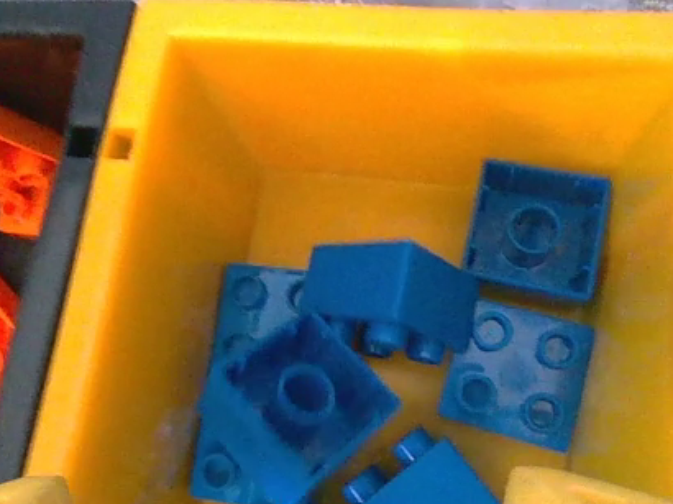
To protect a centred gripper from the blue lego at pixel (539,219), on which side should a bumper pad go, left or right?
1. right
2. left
1.
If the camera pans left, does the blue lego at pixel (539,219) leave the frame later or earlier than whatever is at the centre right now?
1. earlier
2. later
1.
